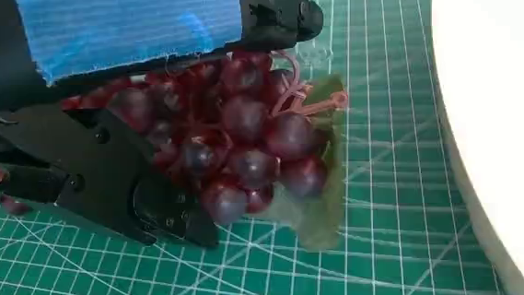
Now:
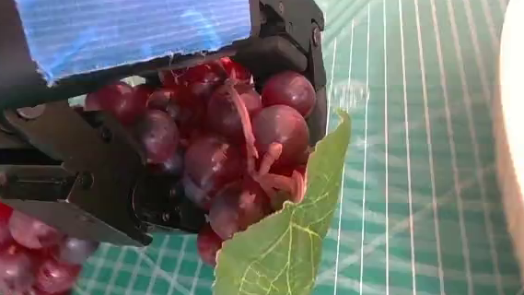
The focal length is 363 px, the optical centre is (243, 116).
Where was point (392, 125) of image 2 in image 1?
[354, 79]
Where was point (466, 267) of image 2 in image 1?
[422, 203]
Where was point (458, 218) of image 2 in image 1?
[416, 156]
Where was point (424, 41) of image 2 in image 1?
[386, 1]
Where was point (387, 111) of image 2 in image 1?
[349, 67]
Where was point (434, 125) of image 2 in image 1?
[393, 75]
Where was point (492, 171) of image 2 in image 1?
hidden
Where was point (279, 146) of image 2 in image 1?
moved
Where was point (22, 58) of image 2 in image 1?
on the gripper
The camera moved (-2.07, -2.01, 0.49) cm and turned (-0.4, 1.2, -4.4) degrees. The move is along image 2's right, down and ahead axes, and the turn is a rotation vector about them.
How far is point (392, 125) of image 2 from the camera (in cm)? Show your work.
Same point in image 1: (354, 79)
Lens distortion: small
Corrected for the turn = (354, 79) rotated by (0.4, -1.2, 4.4) degrees = (348, 85)
Shift in x = 348 − 392 = -44 px
Pixels from centre = 348 − 243 = 105 px
Depth = (focal length × move right − pixels from centre × move ahead) ÷ shift = (363 × (-2.07) − 105 × 0.49) ÷ (-44) = (-751.41 − 51.45) ÷ (-44) = -802.86 ÷ (-44) = 18.2 cm
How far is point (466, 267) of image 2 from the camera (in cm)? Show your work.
Same point in image 1: (422, 203)
Lens distortion: small
Corrected for the turn = (422, 203) rotated by (0.4, -1.2, 4.4) degrees = (405, 213)
Shift in x = 405 − 466 = -61 px
Pixels from centre = 405 − 243 = 162 px
Depth = (focal length × move right − pixels from centre × move ahead) ÷ shift = (363 × (-2.07) − 162 × 0.49) ÷ (-61) = (-751.41 − 79.38) ÷ (-61) = -830.79 ÷ (-61) = 13.6 cm
